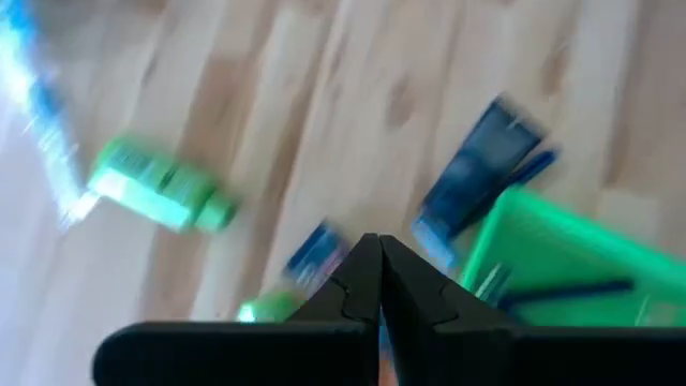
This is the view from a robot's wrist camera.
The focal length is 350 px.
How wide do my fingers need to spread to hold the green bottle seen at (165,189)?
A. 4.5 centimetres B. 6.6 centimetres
A

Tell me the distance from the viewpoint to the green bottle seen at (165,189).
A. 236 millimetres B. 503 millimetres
A

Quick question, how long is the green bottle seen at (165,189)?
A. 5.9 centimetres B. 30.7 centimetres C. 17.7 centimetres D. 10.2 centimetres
D

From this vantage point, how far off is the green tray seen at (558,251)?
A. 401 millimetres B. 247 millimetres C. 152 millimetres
B

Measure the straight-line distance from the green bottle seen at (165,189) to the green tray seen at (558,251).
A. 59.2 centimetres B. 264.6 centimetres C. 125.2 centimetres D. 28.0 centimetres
D

